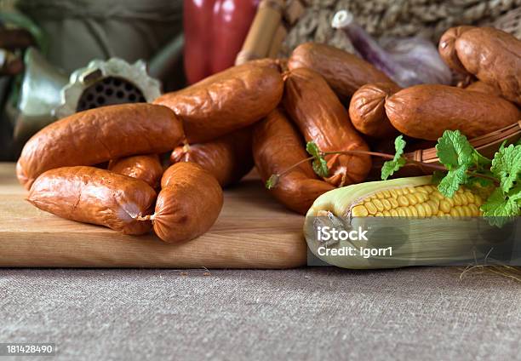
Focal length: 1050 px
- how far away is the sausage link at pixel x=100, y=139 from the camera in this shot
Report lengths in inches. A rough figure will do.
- 29 inches
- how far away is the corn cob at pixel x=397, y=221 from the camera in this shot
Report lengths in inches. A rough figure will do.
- 26 inches
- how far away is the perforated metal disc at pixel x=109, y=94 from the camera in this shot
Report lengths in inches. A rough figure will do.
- 37 inches
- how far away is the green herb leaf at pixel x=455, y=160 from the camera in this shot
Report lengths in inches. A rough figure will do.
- 26 inches
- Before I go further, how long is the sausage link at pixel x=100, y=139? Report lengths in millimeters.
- 116 millimeters
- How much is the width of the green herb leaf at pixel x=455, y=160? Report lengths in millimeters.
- 30 millimeters
